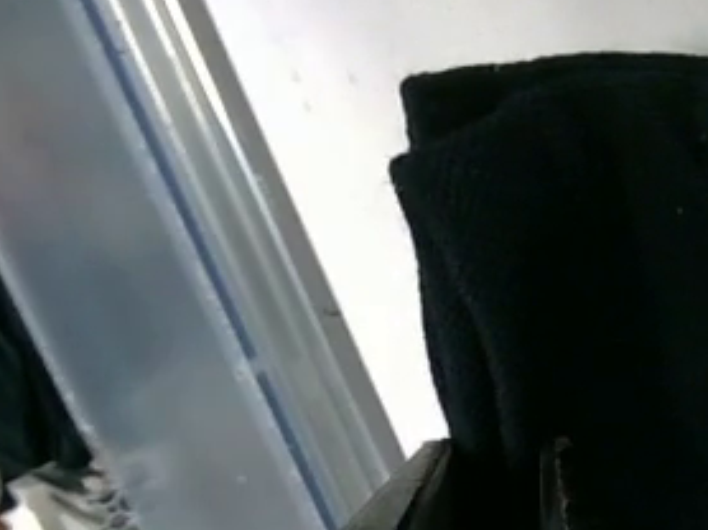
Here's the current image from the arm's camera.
Depth estimate for the spot at column 520, row 146, please. [centimetres] Answer: 13.4 cm
How much further away from here is the spot at column 294, row 454 than the spot at column 630, row 131 (centimetres)? Answer: 22.5 cm
How far is the spot at column 500, row 342 from the spot at column 520, row 146 (centimetres)? Answer: 2.7 cm
